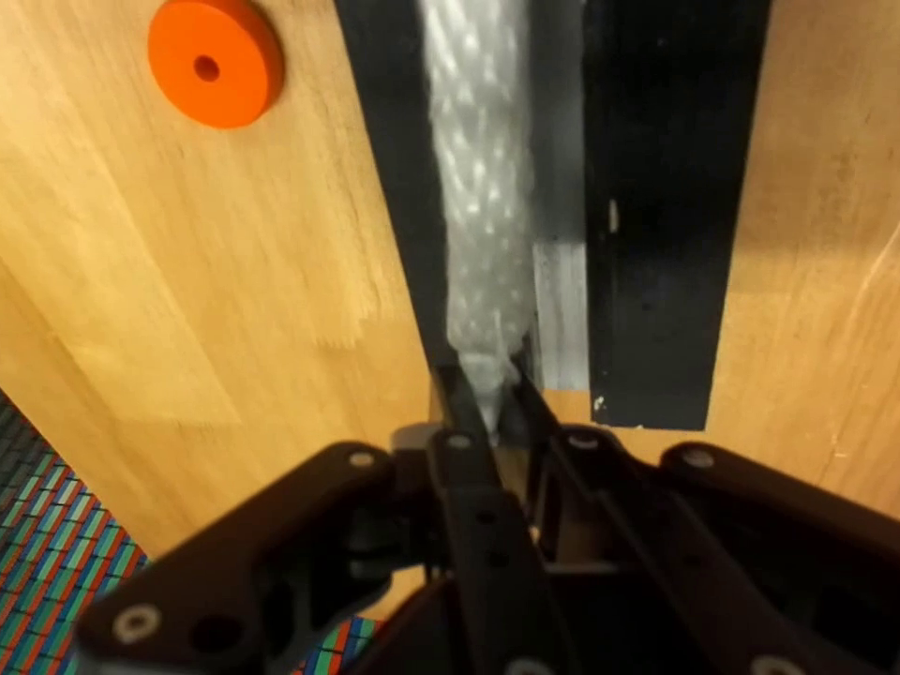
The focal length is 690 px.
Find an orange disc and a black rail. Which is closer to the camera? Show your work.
Orange disc: pixel (231, 66), depth ≈ 18.4 cm
Black rail: pixel (657, 206), depth ≈ 12.8 cm
Compare the depths: 12.8 < 18.4
Answer: black rail
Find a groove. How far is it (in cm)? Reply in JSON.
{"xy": [563, 309], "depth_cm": 15.3}
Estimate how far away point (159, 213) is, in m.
0.246
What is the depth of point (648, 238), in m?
0.133
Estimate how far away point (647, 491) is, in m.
0.105
